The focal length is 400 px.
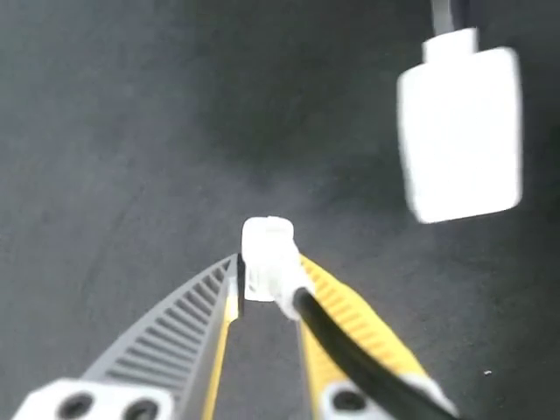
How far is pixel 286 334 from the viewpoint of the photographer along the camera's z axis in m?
0.178

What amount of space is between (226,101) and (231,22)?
27mm

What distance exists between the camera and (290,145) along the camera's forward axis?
0.492 feet

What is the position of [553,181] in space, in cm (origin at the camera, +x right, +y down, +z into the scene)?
(10.2, -0.9, 14.3)

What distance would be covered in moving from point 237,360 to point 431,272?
9.5 centimetres

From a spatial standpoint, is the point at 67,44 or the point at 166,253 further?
the point at 166,253

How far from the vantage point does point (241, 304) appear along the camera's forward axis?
0.405 feet

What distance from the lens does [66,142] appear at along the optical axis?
0.160 m

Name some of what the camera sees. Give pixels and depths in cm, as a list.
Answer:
- plug (267, 258): 12.5 cm

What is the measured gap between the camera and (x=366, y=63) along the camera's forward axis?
137mm

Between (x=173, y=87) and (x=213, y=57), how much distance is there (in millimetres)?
19

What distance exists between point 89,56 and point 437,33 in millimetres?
123

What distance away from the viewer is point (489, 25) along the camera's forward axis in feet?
0.426

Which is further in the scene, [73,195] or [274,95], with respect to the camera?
[73,195]

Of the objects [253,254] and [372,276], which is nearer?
[253,254]

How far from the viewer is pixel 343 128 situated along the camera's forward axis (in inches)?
5.73

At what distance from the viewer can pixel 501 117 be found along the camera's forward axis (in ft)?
0.387

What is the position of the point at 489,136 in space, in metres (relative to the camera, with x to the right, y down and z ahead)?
(0.066, -0.020, 0.120)
